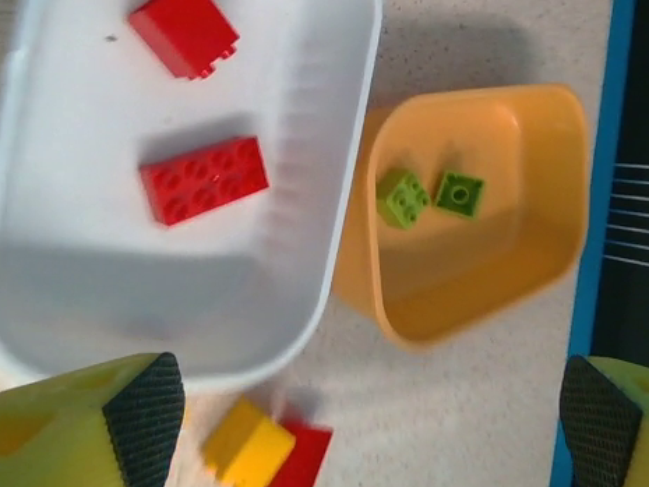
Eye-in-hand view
Input: Camera frame question: should the TCP go up or down to point at the small red studded plastic brick at (179, 23)?
Output: up
Input: If the end effector travels 48 cm straight along where it's pointed, does it stop short of the green brick at (402, 197)? (yes/no)
Output: No
Input: How far apart sideways are the gripper tips and the small red studded plastic brick at (179, 23), and in what direction in cm?
Output: left by 9.5
Input: After going 30 cm forward, am I still short of the small red studded plastic brick at (179, 23)? (yes/no)
Output: No
